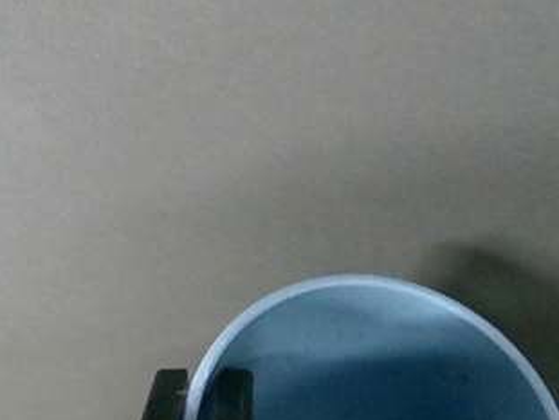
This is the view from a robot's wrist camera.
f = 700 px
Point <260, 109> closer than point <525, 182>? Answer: Nope
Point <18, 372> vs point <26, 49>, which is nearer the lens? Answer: Point <26, 49>
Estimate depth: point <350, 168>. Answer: 188 millimeters
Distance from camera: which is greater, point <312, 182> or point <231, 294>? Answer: Point <231, 294>
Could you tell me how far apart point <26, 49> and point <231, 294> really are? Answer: 109 millimeters
